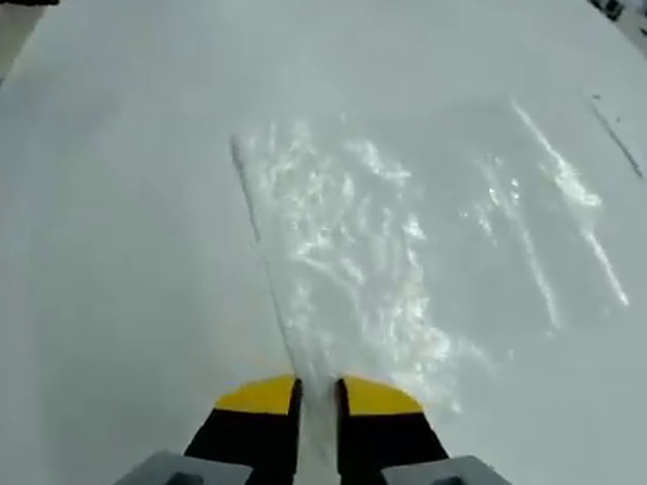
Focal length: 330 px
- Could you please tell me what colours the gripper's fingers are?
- Yellow and black
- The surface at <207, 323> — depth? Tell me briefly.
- 5.5 inches, roughly.
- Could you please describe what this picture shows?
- A gripper with two yellow and black fingers is above a white table, with a clear plastic bag lying flat and catching the light in front of it.
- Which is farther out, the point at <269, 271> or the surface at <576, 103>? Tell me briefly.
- The surface at <576, 103> is the farther one.
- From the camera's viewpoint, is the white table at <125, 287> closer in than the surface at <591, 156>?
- Yes.
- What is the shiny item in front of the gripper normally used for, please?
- Storing or carrying small items
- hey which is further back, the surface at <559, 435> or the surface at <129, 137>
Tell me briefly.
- The surface at <129, 137>, by depth.
